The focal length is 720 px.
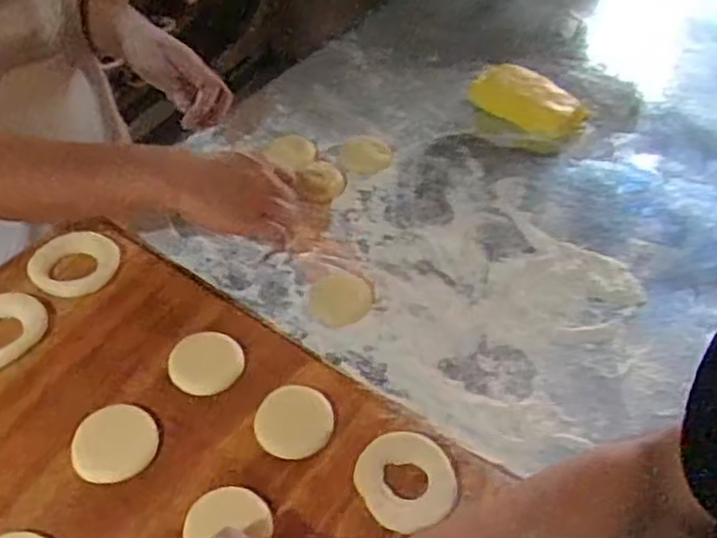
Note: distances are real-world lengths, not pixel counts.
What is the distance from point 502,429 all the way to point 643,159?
1.494 feet

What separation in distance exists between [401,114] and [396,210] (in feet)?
0.581

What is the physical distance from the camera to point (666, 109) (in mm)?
1001

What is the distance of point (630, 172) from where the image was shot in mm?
906

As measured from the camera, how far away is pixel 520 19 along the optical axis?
113.2 cm

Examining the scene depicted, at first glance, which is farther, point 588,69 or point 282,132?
point 588,69

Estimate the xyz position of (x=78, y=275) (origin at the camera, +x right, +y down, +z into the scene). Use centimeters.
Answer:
(-27.6, 0.7, 71.0)

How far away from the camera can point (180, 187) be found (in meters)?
0.672

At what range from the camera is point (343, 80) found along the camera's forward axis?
0.994m

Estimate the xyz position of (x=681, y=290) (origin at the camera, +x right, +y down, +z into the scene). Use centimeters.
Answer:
(34.4, 2.3, 76.9)

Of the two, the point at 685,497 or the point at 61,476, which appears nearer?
the point at 685,497

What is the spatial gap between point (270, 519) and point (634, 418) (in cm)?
34.1

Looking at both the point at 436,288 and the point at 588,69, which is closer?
the point at 436,288

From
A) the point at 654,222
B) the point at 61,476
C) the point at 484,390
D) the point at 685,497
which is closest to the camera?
the point at 685,497

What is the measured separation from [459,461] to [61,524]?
12.47 inches

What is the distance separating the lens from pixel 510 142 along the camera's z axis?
939 mm

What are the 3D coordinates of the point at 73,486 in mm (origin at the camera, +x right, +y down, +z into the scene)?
(-224, 171, 567)

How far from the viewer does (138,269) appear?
2.352 feet

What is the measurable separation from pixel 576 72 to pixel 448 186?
1.008 ft

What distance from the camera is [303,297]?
0.745m

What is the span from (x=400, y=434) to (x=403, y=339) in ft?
0.420

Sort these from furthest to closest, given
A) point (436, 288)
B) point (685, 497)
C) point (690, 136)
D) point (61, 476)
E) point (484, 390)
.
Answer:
point (690, 136), point (436, 288), point (484, 390), point (61, 476), point (685, 497)

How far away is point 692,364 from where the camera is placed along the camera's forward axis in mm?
704
